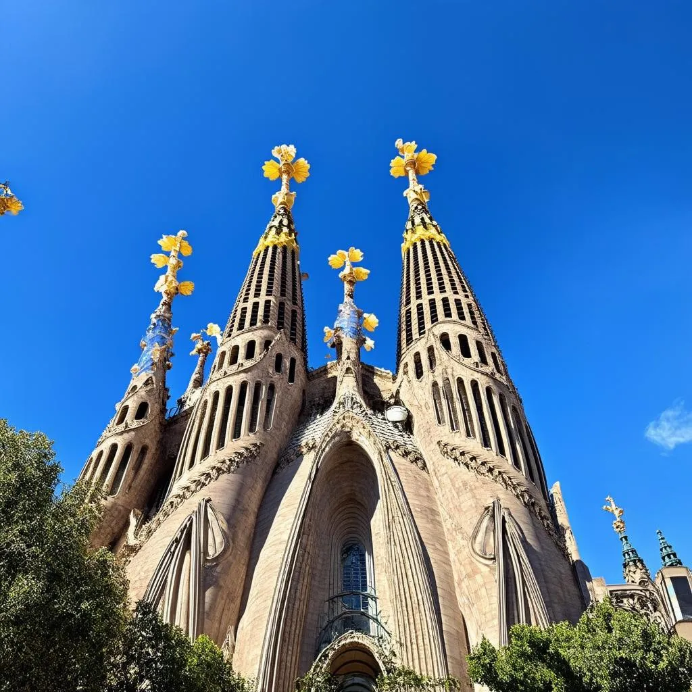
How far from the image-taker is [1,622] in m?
7.64

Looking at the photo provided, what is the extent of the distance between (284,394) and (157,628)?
1354cm

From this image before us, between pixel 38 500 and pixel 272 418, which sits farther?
pixel 272 418

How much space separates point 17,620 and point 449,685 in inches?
321

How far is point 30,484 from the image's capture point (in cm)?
980

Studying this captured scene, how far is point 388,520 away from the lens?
16.7m

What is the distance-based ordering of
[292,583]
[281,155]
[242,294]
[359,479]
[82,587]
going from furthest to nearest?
1. [281,155]
2. [242,294]
3. [359,479]
4. [292,583]
5. [82,587]

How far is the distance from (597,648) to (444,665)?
4.77 metres

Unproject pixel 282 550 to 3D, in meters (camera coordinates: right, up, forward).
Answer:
(-1.74, -5.64, 16.81)

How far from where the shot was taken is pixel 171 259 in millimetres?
32188

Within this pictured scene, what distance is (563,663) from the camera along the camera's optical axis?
1024 cm

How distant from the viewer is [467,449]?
62.1ft

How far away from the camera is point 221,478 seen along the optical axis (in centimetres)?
1858

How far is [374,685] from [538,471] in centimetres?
852

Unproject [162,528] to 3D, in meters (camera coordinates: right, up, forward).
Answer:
(-5.31, -5.30, 17.66)

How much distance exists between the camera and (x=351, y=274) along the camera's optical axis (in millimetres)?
31547

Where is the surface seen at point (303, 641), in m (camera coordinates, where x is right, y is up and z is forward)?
(-1.05, -7.33, 15.11)

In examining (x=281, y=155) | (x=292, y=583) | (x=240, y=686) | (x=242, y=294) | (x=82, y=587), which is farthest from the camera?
(x=281, y=155)

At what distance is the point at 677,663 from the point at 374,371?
18235 mm

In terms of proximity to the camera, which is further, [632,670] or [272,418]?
[272,418]

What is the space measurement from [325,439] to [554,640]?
387 inches

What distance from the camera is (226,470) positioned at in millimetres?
18812

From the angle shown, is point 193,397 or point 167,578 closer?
point 167,578
